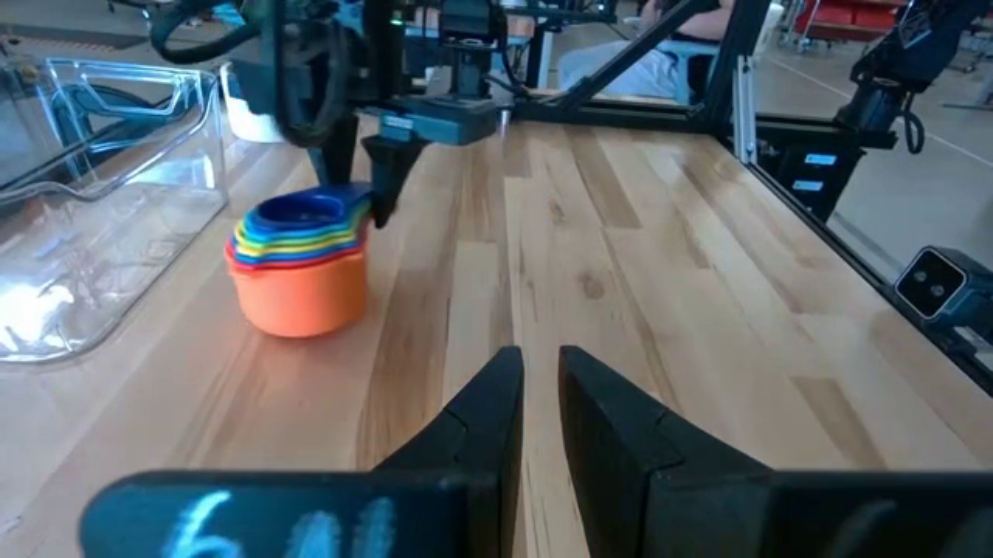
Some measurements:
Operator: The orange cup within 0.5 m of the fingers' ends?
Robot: Yes.
